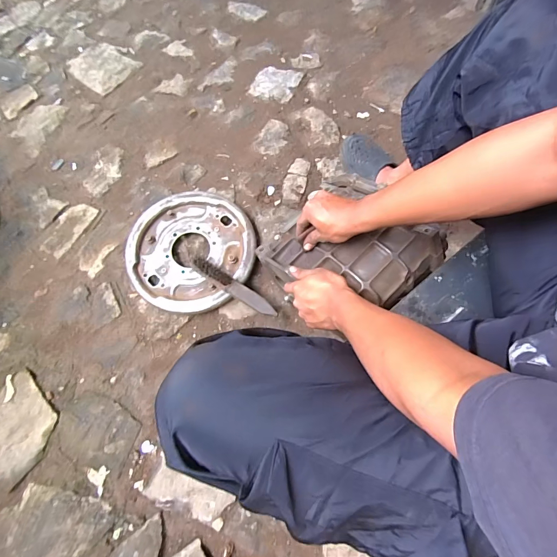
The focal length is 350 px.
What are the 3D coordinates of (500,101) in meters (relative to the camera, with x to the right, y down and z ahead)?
(0.269, -0.215, 0.422)

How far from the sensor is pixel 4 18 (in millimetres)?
1156

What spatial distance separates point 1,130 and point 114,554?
1099 mm

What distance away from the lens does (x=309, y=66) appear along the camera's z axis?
1.06 m

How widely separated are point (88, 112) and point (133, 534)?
3.462 feet

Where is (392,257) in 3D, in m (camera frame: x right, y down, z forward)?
(0.195, -0.036, 0.597)

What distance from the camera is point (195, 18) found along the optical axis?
3.764ft

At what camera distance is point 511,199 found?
1.197ft

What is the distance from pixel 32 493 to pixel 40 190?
2.315ft

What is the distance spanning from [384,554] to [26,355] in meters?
0.78

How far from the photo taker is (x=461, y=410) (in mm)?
233

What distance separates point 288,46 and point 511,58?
862 mm

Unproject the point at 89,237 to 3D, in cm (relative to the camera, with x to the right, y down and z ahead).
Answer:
(-47.2, -10.3, 86.8)

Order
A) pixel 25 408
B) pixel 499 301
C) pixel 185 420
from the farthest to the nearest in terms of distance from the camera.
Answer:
pixel 25 408
pixel 499 301
pixel 185 420

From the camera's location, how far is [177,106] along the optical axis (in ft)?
3.35

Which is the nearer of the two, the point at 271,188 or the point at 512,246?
the point at 512,246

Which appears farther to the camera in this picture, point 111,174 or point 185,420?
point 111,174

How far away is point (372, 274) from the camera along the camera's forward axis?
59.5cm

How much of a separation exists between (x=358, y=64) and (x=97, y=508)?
4.230ft

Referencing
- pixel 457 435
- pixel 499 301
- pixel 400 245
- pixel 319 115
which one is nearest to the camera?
pixel 457 435

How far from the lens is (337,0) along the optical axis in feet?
3.82

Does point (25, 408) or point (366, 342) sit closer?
point (366, 342)

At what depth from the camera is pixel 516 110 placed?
40.2cm
